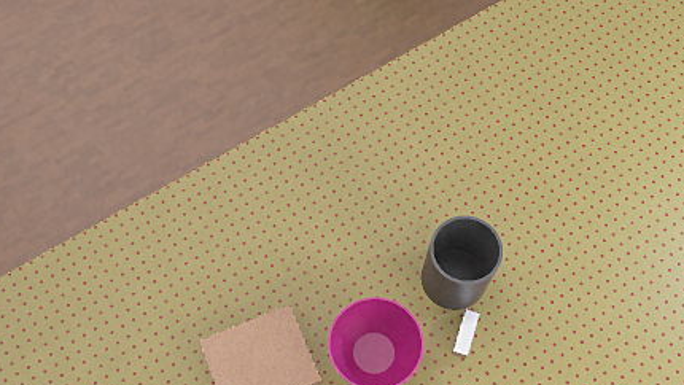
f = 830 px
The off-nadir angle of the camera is 24°.
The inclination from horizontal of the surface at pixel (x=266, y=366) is 0°.
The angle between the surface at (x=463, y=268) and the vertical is 90°.
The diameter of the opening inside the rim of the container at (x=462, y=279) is 8 cm.
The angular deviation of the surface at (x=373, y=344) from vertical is 90°.
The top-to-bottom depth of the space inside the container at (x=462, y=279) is 12 cm.
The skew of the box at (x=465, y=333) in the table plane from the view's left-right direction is 72°.
